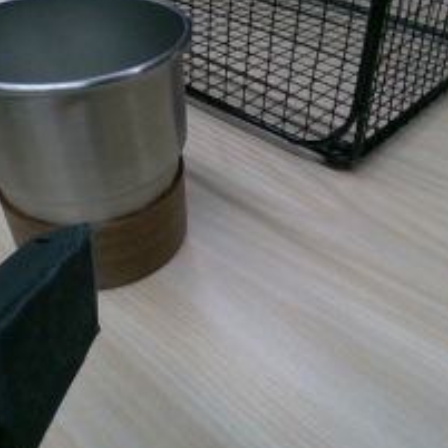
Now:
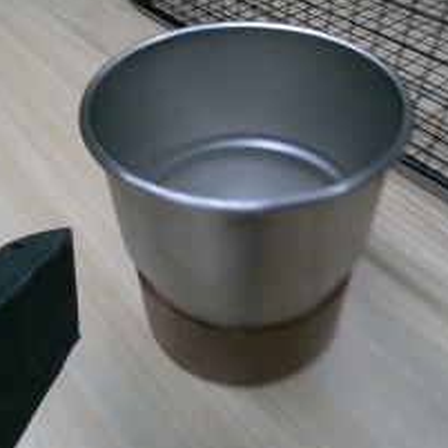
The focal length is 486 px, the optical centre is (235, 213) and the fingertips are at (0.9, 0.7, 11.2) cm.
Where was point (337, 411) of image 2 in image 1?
[186, 305]
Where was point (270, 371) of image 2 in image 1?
[117, 269]
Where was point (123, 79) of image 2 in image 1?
out of view
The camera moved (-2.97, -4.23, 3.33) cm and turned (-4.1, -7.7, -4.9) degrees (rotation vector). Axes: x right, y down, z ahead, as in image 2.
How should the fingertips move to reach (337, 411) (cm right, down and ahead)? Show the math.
Same point in image 1: (186, 305)
Lens distortion: small
Without the rotation = (186, 305) rotated by (4.1, 7.7, 4.9) degrees = (246, 267)
Parallax in y = 267 − 411 = -144 px
Pixels from centre = 267 − 213 = 54 px
Depth = (focal length × move down − pixels from centre × move ahead) / parallax = (486 × (-4.23) − 54 × 3.33) / (-144) = (-2055.78 − 179.82) / (-144) = -2235.6 / (-144) = 15.5 cm
Right of the camera = (x − centre x) × depth / focal length = (337 − 235) × 15.5 / 486 = 3.3 cm
Down from the camera = (y − centre y) × depth / focal length = (411 − 213) × 15.5 / 486 = 6.3 cm
From the fingertips = (right, down, depth) − fingertips = (3.3, 6.3, 15.5) − (0.9, 0.7, 11.2) = (2.4, 5.6, 4.3) cm
Is that point where the fingertips would close? no
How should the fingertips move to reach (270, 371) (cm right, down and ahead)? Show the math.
Same point in image 1: (117, 269)
Lens distortion: small
Without the rotation = (117, 269) rotated by (4.1, 7.7, 4.9) degrees = (182, 226)
Parallax in y = 226 − 371 = -145 px
Pixels from centre = 226 − 213 = 13 px
Depth = (focal length × move down − pixels from centre × move ahead) / parallax = (486 × (-4.23) − 13 × 3.33) / (-145) = (-2055.78 − 43.29) / (-145) = -2099.07 / (-145) = 14.5 cm
Right of the camera = (x − centre x) × depth / focal length = (270 − 235) × 14.5 / 486 = 1.0 cm
Down from the camera = (y − centre y) × depth / focal length = (371 − 213) × 14.5 / 486 = 4.7 cm
From the fingertips = (right, down, depth) − fingertips = (1.0, 4.7, 14.5) − (0.9, 0.7, 11.2) = (0.1, 4.0, 3.3) cm
Is that point where the fingertips would close? no
